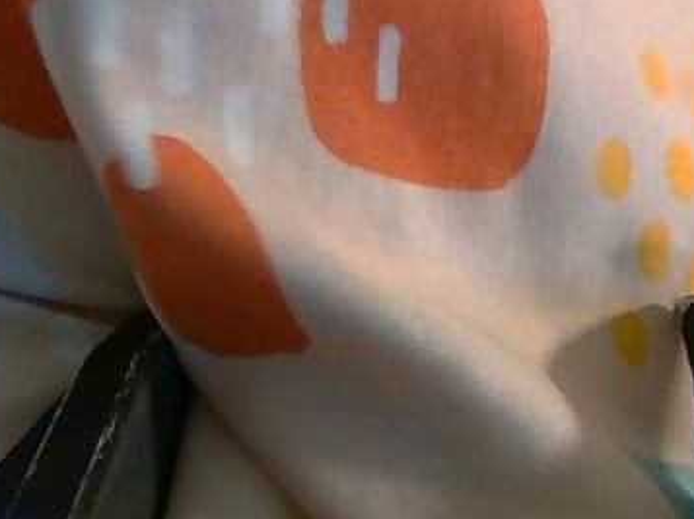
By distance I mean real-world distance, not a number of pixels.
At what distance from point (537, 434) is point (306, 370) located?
2.6 cm

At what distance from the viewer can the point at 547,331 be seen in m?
0.100

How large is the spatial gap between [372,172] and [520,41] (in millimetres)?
25

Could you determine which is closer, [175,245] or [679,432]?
[175,245]

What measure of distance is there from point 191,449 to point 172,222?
1.07 inches

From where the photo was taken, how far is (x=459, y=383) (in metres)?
0.081

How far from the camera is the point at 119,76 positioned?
0.077 meters

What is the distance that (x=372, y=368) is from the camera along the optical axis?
0.266 ft

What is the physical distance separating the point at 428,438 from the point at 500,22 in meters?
0.049

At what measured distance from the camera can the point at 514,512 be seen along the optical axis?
3.34 inches

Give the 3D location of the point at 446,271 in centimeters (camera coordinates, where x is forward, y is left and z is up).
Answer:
(9.1, -1.1, -0.1)

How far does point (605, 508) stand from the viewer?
0.284 feet

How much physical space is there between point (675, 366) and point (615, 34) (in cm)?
4.6

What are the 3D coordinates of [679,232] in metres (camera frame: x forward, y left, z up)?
(0.109, -0.047, 0.004)

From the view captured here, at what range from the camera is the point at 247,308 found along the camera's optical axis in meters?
0.081

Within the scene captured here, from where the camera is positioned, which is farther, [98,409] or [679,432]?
[679,432]

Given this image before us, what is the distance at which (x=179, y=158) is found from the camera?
7.8 centimetres

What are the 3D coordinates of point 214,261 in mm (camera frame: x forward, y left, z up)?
(79, 13, 0)

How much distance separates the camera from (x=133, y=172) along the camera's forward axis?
77mm

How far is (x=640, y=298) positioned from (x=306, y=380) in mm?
50
